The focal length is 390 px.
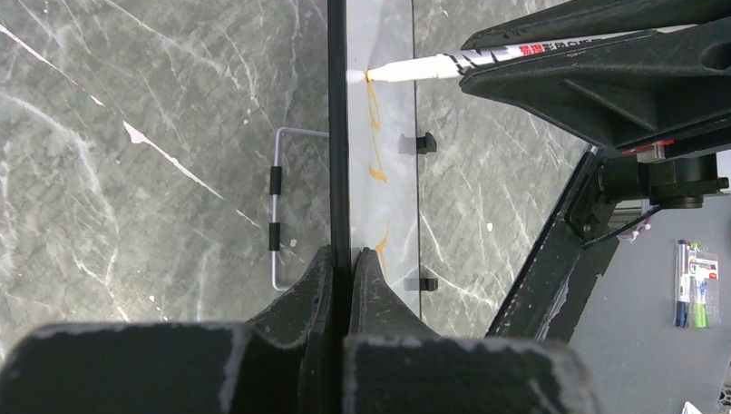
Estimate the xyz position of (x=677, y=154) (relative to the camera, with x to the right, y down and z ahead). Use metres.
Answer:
(0.135, -0.023, 0.167)

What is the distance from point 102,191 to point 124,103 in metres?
0.07

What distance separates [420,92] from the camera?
1.475 ft

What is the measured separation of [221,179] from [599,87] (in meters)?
0.30

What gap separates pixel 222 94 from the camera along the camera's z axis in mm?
357

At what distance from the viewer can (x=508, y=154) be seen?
499 millimetres

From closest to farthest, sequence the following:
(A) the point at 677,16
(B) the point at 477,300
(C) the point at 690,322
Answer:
(A) the point at 677,16 < (B) the point at 477,300 < (C) the point at 690,322

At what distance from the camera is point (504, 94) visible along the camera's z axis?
161 mm

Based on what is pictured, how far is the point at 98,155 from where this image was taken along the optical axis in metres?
0.31

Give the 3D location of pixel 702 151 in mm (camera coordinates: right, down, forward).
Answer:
(140, -23, 161)

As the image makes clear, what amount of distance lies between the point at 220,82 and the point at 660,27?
1.070ft

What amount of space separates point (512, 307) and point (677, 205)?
0.744ft

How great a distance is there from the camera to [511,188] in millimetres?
499

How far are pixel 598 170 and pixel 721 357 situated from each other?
0.45 meters

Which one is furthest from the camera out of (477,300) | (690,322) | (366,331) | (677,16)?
(690,322)

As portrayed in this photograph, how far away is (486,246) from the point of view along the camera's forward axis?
1.558 ft

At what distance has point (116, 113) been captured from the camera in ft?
1.05

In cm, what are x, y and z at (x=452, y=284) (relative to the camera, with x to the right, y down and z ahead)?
(10.0, 9.0, 45.1)

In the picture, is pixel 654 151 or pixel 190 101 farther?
pixel 190 101

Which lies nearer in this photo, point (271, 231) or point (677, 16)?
point (677, 16)

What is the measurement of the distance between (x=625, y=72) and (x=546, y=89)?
0.091 feet

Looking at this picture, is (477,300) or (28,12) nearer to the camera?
(28,12)

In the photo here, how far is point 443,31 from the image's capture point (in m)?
0.47
